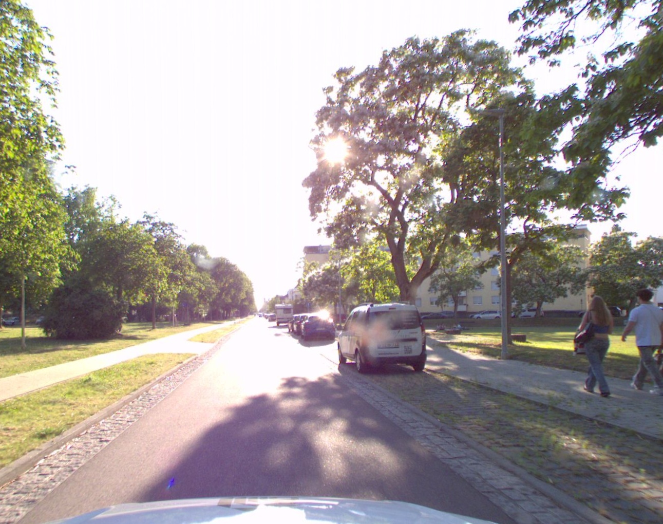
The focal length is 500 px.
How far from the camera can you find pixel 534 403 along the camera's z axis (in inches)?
330

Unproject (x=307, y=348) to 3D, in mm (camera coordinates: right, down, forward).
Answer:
(-1210, 3945, 22783)

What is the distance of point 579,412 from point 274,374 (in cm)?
697

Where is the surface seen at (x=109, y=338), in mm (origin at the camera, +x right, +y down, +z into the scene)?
(-12105, 4070, 25231)

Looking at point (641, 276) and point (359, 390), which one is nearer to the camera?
point (359, 390)

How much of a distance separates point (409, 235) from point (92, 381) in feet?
84.7

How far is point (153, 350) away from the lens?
20504 mm

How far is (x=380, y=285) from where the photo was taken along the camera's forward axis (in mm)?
41730

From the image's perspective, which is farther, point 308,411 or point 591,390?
point 591,390

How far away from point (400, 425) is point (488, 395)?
2.77 meters

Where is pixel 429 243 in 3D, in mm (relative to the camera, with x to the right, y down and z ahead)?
(5074, -915, 28672)

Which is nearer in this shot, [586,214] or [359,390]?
[359,390]

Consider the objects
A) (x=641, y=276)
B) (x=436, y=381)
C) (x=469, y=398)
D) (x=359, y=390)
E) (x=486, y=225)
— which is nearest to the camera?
(x=469, y=398)

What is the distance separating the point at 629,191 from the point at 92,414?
15.3m

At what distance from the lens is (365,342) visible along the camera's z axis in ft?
42.0

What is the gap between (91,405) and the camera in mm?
7572

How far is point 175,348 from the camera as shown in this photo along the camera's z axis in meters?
22.1

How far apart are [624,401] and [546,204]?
11.4m

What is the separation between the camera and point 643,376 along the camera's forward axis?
9208mm

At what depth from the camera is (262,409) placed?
25.0ft

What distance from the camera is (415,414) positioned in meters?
7.63

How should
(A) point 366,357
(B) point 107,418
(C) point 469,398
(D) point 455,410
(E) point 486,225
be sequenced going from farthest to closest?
(E) point 486,225
(A) point 366,357
(C) point 469,398
(D) point 455,410
(B) point 107,418

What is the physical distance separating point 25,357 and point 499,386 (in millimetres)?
13523
